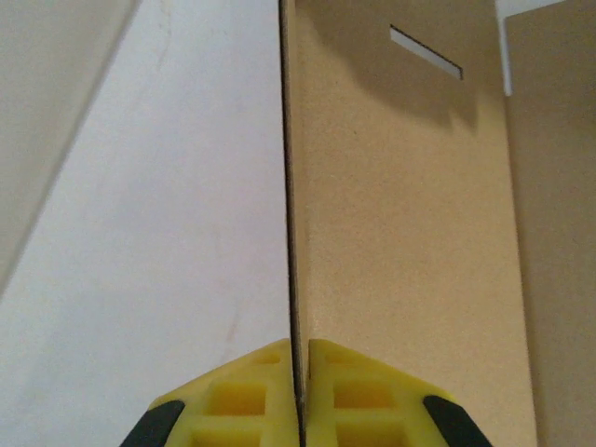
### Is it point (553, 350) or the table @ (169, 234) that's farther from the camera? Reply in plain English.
The table @ (169, 234) lies farther out.

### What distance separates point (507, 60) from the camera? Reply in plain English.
Around 21.9 centimeters.

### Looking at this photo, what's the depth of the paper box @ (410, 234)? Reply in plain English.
Close to 16.2 centimeters.

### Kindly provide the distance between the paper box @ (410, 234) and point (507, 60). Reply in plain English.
Best guess: 14.0 centimeters.

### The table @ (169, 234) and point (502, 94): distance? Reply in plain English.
Straight line: 27.5 centimeters.

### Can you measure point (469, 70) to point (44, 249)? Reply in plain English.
My estimate is 45.1 centimeters.

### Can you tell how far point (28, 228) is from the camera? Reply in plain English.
Depth: 43.4 centimeters.

